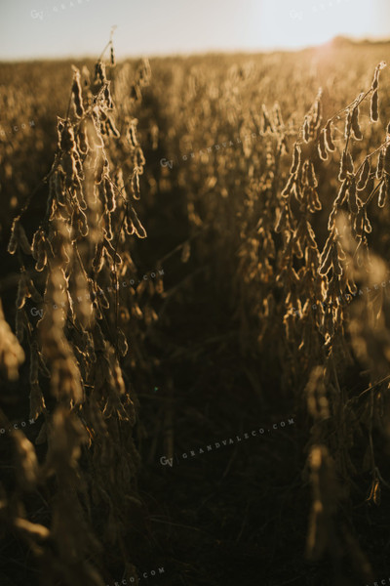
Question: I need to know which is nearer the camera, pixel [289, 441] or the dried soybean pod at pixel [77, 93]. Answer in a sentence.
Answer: The dried soybean pod at pixel [77, 93] is nearer the lens.

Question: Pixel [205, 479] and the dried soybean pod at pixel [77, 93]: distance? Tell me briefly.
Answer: 0.44 metres

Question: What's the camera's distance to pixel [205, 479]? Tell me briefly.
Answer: Somewhere near 0.90 metres.

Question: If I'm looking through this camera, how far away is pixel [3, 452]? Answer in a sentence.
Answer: I'd say 0.95 metres.

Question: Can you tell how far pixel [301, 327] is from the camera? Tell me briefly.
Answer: About 0.86 metres.

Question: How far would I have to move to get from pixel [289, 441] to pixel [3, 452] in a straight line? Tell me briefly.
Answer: Estimated: 0.34 metres.

